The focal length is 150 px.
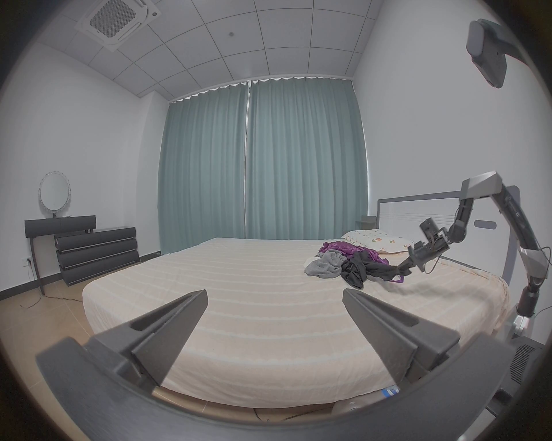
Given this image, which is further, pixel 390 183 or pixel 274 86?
pixel 274 86

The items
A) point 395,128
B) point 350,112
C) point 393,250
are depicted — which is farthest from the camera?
point 350,112

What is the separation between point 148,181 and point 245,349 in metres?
2.782

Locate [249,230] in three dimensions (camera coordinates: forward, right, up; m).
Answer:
(2.028, -0.358, -0.134)

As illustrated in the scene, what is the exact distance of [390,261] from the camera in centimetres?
78.8

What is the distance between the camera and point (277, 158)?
1.928 meters

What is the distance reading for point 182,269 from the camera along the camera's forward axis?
73.6cm

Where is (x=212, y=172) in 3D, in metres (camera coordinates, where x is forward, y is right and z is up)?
(2.029, -0.930, 0.701)

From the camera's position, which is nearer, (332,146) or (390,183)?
(390,183)

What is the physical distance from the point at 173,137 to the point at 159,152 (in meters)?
0.370

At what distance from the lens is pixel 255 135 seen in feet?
6.350

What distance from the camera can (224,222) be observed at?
2.059 m

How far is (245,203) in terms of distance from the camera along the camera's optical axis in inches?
79.12

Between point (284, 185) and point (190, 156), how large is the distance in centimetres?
158.2

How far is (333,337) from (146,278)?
837 mm

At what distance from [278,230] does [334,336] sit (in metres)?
1.686

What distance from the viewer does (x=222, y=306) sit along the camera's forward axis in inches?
18.06

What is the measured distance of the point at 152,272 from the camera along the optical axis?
2.152ft

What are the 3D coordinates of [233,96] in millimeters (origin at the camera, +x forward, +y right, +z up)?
(1930, -677, 2002)

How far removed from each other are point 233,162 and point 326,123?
1.450m

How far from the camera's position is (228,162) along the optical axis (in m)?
1.995

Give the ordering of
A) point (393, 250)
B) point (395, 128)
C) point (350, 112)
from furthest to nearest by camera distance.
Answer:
point (350, 112)
point (395, 128)
point (393, 250)

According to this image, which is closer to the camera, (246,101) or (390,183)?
(390,183)
